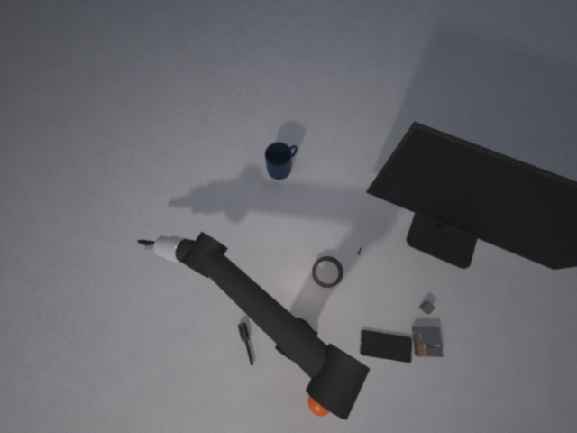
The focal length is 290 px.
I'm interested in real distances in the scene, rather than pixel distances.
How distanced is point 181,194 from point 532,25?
5.478 feet

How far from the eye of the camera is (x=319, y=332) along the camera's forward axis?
0.902 metres

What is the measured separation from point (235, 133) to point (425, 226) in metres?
0.767

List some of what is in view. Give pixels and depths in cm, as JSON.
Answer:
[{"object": "phone", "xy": [385, 345], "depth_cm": 88.3}, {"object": "screwdriver", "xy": [245, 338], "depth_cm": 87.2}, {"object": "mug", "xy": [279, 157], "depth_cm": 107.5}, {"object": "box", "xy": [427, 342], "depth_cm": 86.9}]

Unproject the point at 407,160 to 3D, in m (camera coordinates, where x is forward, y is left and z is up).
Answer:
(0.702, -0.290, 0.137)

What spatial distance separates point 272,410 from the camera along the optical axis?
2.749 feet

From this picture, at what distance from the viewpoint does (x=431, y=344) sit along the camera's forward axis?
0.868 metres

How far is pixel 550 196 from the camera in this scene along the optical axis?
1.993ft

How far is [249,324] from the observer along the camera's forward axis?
908 millimetres

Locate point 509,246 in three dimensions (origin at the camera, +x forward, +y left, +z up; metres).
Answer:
(0.862, -0.659, -0.090)

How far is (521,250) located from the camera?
85.2cm

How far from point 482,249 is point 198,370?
3.275 feet

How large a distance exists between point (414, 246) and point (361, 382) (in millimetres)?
580

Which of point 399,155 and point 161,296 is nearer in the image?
point 399,155

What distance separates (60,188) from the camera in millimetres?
1041

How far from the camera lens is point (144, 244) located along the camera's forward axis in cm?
82.7

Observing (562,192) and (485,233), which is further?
(485,233)

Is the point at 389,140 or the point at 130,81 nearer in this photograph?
the point at 389,140
